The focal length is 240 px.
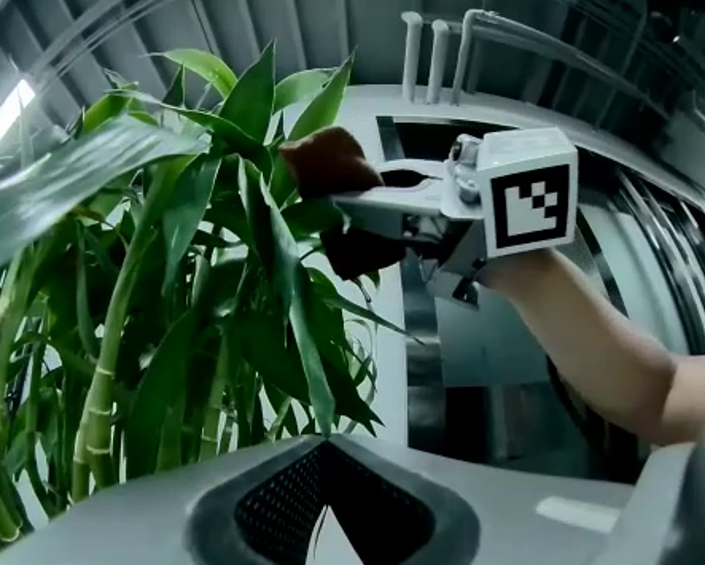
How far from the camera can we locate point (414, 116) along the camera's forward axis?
109.1 centimetres

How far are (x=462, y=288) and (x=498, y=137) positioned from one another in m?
0.136

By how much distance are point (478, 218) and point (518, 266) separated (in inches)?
2.50

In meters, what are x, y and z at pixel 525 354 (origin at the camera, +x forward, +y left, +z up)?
(0.612, -0.514, -0.193)

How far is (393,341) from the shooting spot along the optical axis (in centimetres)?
54.3

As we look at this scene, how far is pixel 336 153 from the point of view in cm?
18.0

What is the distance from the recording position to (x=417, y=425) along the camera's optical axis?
0.437m

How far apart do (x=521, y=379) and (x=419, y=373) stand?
34.5 centimetres

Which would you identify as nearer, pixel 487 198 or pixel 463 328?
pixel 487 198

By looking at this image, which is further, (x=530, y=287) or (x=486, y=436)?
(x=486, y=436)

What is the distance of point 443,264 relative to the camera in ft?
0.611

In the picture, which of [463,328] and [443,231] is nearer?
[443,231]

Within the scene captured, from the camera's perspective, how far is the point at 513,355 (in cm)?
61.0

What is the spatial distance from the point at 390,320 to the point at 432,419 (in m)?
0.242

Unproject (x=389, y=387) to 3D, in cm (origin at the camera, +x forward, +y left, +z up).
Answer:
(49.4, -8.4, -22.9)

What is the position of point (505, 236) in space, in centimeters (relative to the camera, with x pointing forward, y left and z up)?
(14.9, -10.2, 3.3)

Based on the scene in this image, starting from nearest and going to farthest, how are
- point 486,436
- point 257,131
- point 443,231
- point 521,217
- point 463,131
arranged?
point 521,217, point 443,231, point 257,131, point 486,436, point 463,131

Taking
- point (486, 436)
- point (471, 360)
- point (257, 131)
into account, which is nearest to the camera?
point (257, 131)

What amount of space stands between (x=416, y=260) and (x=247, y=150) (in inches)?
20.27

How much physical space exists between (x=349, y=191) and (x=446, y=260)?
0.095 m

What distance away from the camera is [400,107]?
1.256 m

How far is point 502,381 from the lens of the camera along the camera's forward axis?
1.880 feet

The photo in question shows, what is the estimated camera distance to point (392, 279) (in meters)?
0.625
